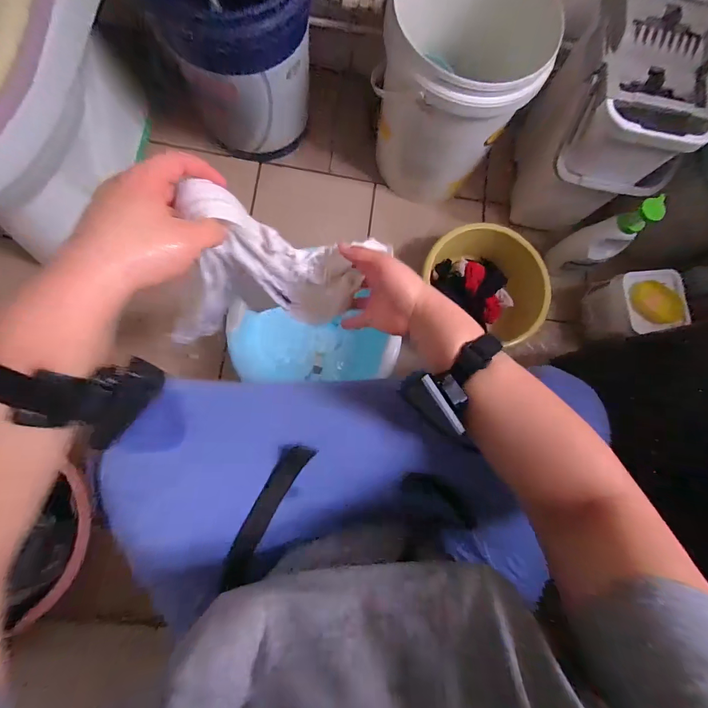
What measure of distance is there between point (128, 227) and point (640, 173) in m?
0.90

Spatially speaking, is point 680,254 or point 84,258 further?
point 680,254

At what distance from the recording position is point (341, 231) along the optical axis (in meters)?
0.94

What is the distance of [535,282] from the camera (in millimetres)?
833

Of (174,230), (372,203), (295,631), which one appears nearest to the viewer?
(295,631)

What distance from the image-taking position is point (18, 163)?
535 mm

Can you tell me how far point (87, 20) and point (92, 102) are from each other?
23.1 cm

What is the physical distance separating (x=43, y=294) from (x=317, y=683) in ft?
0.94

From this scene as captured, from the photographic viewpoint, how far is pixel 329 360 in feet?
2.70

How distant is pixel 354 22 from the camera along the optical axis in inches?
31.83

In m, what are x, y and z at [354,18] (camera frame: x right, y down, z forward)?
(0.004, -0.766, 0.802)

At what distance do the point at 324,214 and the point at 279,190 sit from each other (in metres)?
0.13

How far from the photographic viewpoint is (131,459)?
0.35 meters

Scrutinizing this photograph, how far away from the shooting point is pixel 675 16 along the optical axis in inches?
24.62

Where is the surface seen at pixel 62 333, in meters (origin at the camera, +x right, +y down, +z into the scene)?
(-0.184, -0.013, 0.230)

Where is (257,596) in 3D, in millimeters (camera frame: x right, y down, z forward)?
(-72, 184, 272)

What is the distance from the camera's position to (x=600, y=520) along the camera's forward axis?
0.26m

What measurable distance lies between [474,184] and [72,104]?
2.741 ft

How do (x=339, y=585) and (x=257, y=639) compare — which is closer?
(x=257, y=639)

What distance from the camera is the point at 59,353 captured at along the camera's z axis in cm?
23.2

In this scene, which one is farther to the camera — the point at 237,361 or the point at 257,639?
the point at 237,361

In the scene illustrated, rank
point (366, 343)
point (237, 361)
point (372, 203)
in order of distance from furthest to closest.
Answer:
point (372, 203), point (366, 343), point (237, 361)

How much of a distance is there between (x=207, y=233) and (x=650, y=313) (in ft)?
3.11
